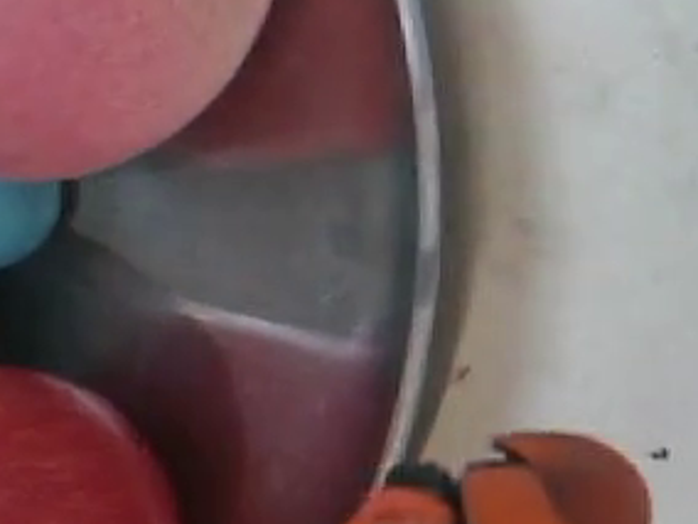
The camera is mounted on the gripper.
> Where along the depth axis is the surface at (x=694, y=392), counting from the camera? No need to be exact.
0.21m.
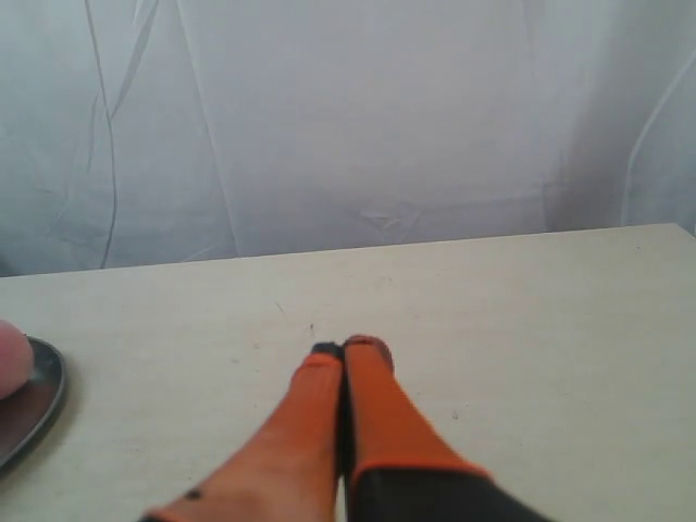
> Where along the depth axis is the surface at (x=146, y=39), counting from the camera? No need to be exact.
0.69m.
